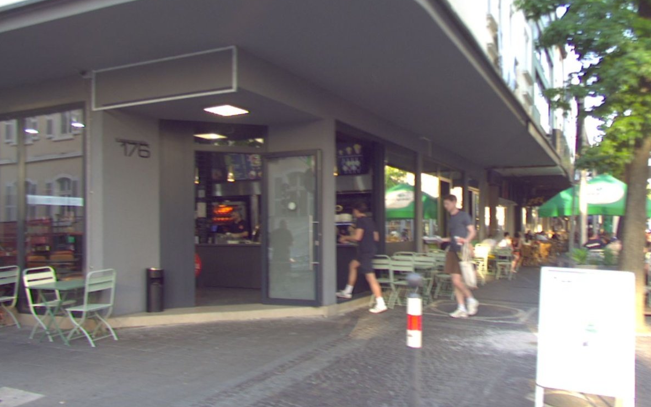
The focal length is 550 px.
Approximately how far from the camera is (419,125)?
11193 mm

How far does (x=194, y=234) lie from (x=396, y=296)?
11.6 ft

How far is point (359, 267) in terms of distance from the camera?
9252 mm

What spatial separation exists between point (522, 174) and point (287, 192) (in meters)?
14.1

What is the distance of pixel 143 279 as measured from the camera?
8.07 metres

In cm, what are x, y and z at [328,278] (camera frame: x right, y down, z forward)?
(5, 111, 837)

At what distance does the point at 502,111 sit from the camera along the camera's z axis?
983 cm

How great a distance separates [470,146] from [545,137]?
1842 millimetres

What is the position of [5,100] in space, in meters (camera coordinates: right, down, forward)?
(-4.71, -1.46, 8.51)

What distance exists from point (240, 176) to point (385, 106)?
15.9ft

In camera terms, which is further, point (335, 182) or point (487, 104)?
point (487, 104)

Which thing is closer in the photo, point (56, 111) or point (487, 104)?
point (56, 111)

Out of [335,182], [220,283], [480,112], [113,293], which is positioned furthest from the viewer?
[220,283]

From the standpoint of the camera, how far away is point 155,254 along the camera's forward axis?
831 cm

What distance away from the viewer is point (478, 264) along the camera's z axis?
8.25 metres

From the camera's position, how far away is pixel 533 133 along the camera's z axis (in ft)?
38.4

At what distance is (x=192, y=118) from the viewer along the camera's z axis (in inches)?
332

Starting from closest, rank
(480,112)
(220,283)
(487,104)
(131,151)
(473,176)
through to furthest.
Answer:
1. (131,151)
2. (487,104)
3. (480,112)
4. (220,283)
5. (473,176)

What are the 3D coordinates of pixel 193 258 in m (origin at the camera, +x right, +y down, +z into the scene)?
(-1.99, 0.82, 8.48)

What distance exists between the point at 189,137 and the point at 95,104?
139 cm

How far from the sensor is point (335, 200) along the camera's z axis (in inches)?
341

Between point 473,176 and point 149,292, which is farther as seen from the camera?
point 473,176

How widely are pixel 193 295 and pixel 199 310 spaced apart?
0.25 metres
